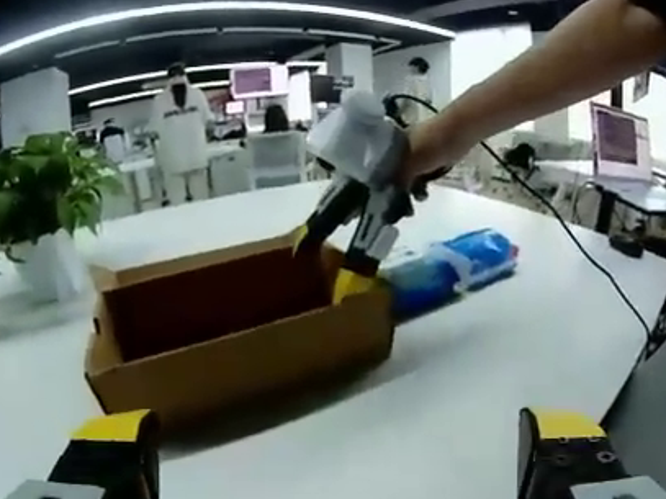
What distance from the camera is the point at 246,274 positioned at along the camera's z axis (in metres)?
0.414

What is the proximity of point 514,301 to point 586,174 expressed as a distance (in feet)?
6.511

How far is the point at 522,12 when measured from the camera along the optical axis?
380.4 centimetres

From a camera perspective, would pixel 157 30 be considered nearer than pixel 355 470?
No

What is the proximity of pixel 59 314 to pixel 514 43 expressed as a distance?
19.969ft

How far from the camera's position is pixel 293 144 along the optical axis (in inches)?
110.69

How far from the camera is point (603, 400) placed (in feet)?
0.825

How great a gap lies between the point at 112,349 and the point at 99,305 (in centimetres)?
5.0

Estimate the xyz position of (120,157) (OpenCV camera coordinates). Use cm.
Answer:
(-325.3, -144.0, 447.9)

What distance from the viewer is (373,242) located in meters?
0.320

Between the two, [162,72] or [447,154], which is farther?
[162,72]

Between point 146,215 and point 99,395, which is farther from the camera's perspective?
point 146,215

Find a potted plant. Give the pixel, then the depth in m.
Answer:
(41,205), 0.413 m

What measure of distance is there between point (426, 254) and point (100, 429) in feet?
1.387

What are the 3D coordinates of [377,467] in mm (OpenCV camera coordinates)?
(35, 170, 232)

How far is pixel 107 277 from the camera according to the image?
39.4cm

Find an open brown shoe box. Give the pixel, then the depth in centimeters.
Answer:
[238, 352], 26.8 centimeters

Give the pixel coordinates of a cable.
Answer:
(581, 254)

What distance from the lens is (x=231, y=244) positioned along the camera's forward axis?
70.8 centimetres

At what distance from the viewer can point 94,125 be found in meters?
5.287
